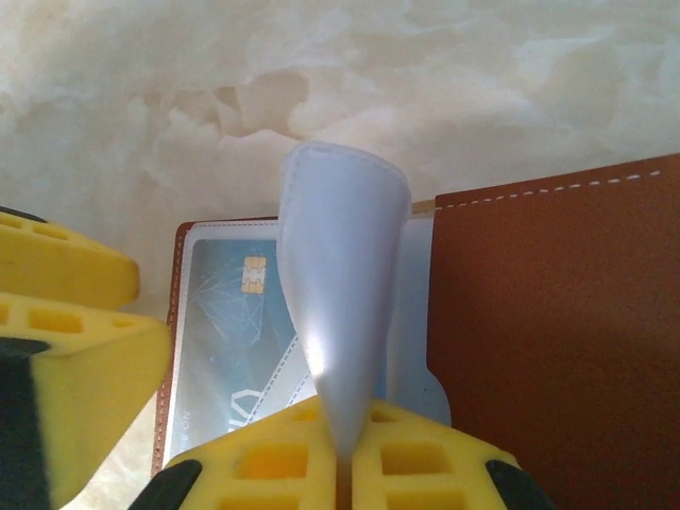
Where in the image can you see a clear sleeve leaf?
(340, 276)

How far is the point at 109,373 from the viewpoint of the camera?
87 millimetres

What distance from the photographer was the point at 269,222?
0.128m

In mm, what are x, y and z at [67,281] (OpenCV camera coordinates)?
(-88, 7, 133)

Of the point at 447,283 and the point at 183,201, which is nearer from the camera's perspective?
the point at 447,283

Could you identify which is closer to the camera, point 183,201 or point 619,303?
point 619,303

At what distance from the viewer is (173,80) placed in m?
0.171

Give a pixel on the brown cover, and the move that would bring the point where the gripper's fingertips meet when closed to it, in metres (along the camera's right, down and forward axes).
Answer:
[554, 319], offset (0.049, -0.021, 0.004)

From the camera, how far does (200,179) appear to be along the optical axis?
16.0 centimetres

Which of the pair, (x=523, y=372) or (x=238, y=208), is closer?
(x=523, y=372)

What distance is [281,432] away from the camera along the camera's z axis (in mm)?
73

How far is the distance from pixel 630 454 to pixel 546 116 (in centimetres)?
9.1

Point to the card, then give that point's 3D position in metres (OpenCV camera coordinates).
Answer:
(230, 319), at (-0.034, 0.018, 0.129)

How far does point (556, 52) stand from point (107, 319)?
0.473 ft

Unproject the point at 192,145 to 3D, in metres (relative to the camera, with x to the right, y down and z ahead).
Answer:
(-0.058, -0.045, 0.163)

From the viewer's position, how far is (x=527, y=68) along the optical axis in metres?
0.127

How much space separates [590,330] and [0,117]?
263 mm

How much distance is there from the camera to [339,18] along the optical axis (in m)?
0.150

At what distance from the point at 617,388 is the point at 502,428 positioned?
0.088 ft

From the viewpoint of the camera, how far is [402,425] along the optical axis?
0.075m
